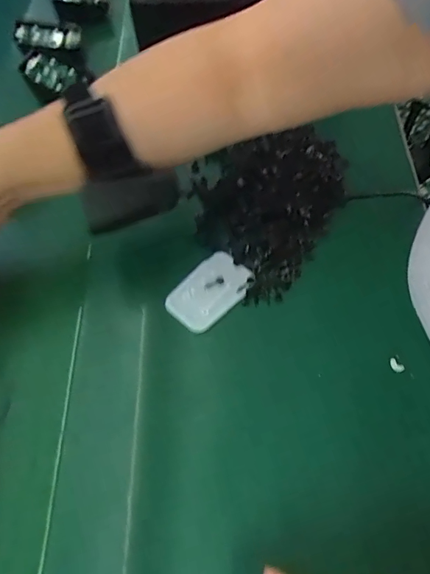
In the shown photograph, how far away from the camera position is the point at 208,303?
0.35 metres

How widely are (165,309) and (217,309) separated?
0.04 m

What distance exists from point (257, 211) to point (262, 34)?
0.447 ft

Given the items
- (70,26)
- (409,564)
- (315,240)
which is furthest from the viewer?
(70,26)

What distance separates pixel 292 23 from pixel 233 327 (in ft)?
0.69

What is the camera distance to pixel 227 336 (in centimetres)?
33.9

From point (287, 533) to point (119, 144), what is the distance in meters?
0.29

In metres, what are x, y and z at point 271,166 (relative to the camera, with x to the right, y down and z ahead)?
(0.053, -0.110, 0.407)

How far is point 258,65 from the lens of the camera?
0.971ft

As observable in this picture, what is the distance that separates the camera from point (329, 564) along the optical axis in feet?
0.90

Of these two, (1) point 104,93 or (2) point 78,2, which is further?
(2) point 78,2

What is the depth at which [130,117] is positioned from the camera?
1.007 feet

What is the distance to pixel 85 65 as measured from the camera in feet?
1.69

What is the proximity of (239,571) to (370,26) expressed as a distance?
0.35 m

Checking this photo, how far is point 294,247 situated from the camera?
36.9cm

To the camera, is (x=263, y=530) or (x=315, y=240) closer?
(x=263, y=530)

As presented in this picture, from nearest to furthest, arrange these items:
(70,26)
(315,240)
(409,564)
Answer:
(409,564) → (315,240) → (70,26)

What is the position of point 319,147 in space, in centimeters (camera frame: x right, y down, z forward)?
(10.1, -13.4, 42.1)

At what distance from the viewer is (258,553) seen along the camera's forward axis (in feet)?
0.93

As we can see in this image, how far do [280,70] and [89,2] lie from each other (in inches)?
14.42

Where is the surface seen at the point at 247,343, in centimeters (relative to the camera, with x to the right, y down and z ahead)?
(2.6, 4.4, 33.9)

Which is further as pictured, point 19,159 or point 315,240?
point 315,240

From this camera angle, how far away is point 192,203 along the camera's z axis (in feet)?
1.27
